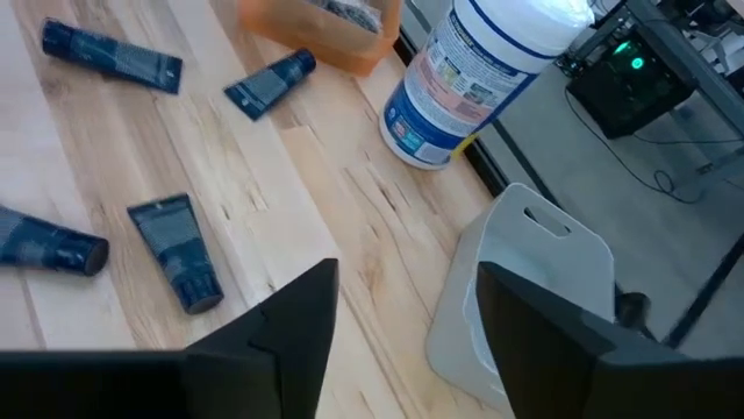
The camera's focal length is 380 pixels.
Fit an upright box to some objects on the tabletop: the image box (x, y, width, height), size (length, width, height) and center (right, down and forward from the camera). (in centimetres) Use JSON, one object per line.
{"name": "dark blue tube", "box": [128, 194, 95, 120], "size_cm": [10.1, 4.1, 2.7], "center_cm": [-14.5, 3.2, 29.0]}
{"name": "dark blue tube", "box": [42, 19, 141, 75], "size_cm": [10.2, 3.5, 2.9], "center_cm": [-23.0, -13.6, 34.1]}
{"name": "dark blue tube", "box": [224, 49, 92, 72], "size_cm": [9.6, 4.2, 2.7], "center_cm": [-10.2, -13.4, 40.6]}

